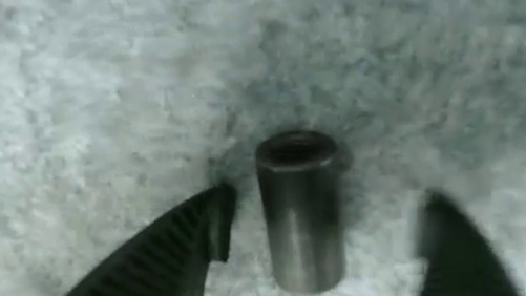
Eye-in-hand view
width (the dark sleeve at (302,206)): 16 mm
the dark sleeve at (302,206) measured length: 37 mm
the dark sleeve at (302,206) z-depth: 95 mm
